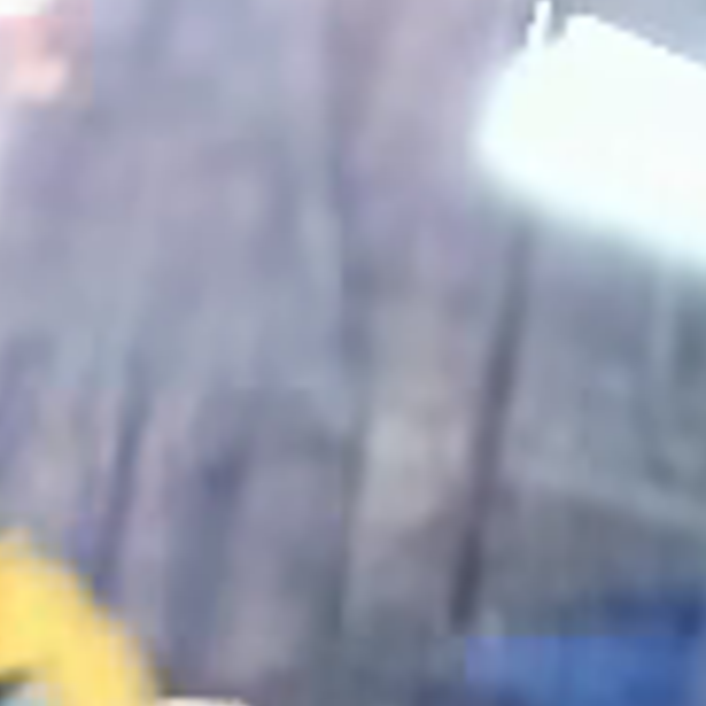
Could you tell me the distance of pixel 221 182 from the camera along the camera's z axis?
1.294ft

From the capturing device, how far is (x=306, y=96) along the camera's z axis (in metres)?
0.41

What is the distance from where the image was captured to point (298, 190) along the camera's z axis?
40.9 centimetres

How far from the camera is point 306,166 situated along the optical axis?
41.0cm

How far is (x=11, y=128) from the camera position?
360mm

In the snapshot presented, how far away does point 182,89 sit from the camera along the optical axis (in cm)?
38.7
